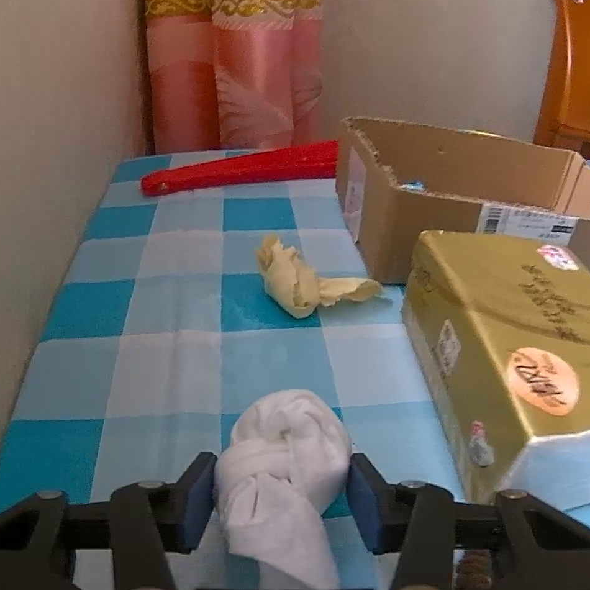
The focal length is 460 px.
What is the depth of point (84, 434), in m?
0.200
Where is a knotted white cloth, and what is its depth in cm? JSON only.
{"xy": [283, 464], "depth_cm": 13.1}
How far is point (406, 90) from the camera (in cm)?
102.4
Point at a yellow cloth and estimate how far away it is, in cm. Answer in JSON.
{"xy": [294, 282], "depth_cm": 24.6}
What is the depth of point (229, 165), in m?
0.399
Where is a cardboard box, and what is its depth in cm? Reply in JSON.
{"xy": [553, 397], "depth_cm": 14.0}
